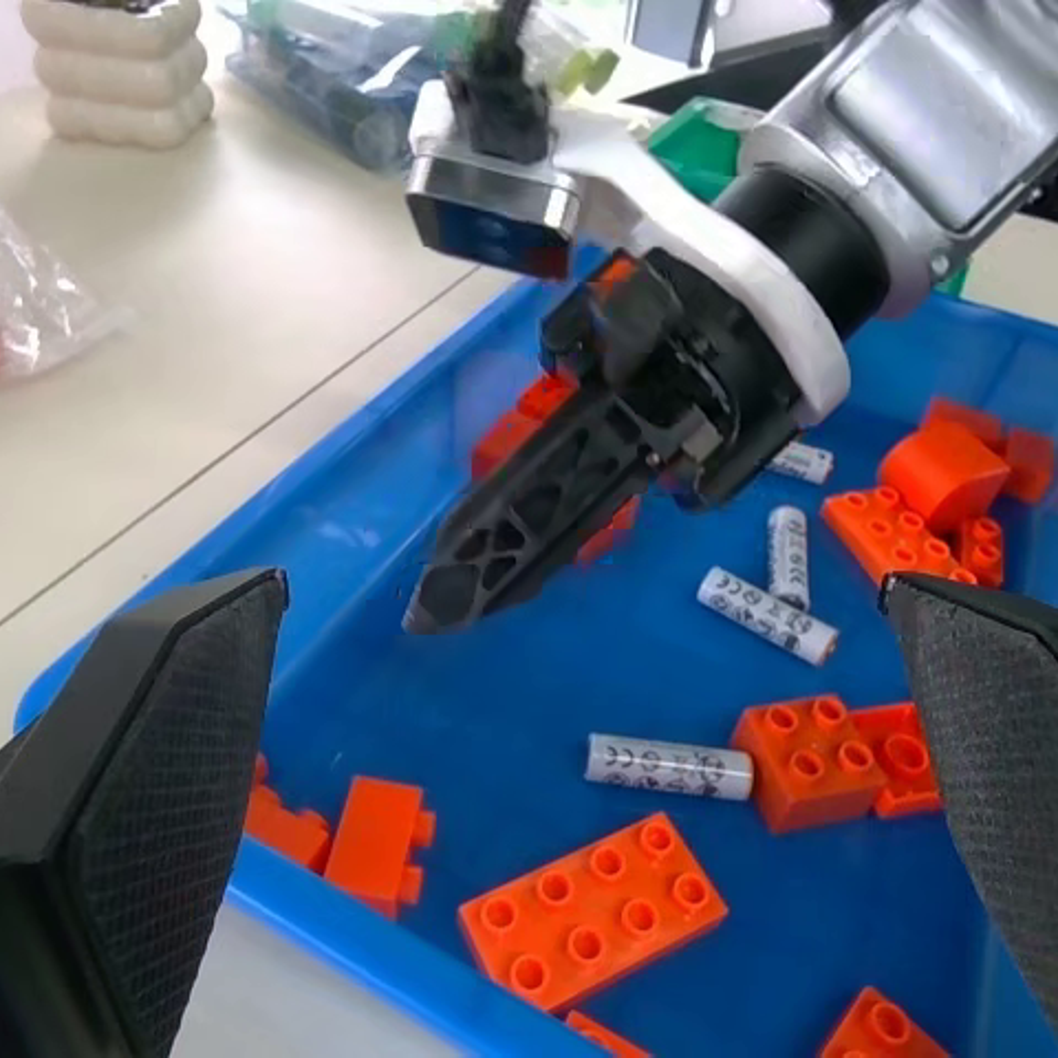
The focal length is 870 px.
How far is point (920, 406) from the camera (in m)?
0.371
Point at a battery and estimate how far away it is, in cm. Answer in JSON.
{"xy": [622, 761], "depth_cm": 22.9}
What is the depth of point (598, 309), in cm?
18.6
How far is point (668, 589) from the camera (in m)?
0.292
